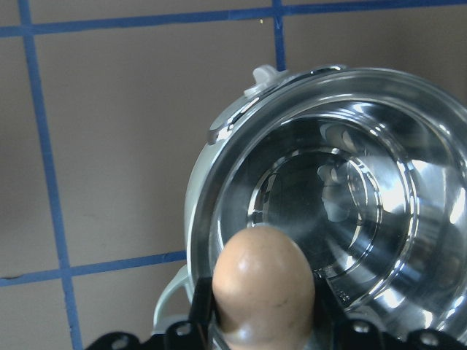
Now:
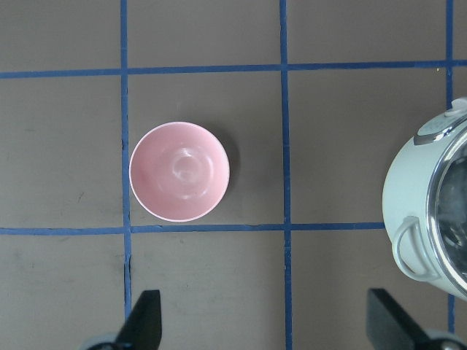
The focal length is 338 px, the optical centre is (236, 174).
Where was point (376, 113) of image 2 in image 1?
[179, 93]
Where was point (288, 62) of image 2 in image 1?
[33, 21]
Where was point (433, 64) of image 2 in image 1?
[254, 13]
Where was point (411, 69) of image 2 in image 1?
[224, 23]
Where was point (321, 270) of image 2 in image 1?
[124, 325]
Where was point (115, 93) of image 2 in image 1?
out of view
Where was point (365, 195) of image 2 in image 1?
[176, 214]
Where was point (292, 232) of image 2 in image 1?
[74, 279]
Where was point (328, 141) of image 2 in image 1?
[111, 140]
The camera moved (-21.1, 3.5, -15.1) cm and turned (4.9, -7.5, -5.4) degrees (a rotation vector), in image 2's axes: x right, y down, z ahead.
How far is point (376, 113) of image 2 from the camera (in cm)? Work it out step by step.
In image 1: (179, 93)
Lens distortion: small
Without the rotation = (179, 93) rotated by (-4.9, 7.5, 5.4) degrees = (231, 121)
Shift in x = 231 - 376 = -145 px
Pixels from centre = 231 - 236 = -5 px
Depth = (focal length · move right - pixels from centre · move ahead) / shift = (338 · (-21.1) - (-5) · (-15.1)) / (-145) = (-7131.8 - 75.5) / (-145) = -7207.3 / (-145) = 49.7 cm
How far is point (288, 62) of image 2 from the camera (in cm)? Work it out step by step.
In image 1: (33, 21)
Lens distortion: small
Without the rotation = (33, 21) rotated by (-4.9, 7.5, 5.4) degrees = (107, 48)
Shift in x = 107 - 288 = -181 px
Pixels from centre = 107 - 236 = -129 px
Depth = (focal length · move right - pixels from centre · move ahead) / shift = (338 · (-21.1) - (-129) · (-15.1)) / (-181) = (-7131.8 - 1947.9) / (-181) = -9079.7 / (-181) = 50.2 cm
